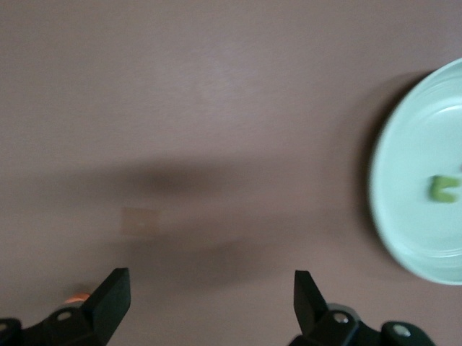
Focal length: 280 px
Please say distance from gripper finger tip until the plate at (419, 144).
(1) 214 mm
(2) 444 mm
1
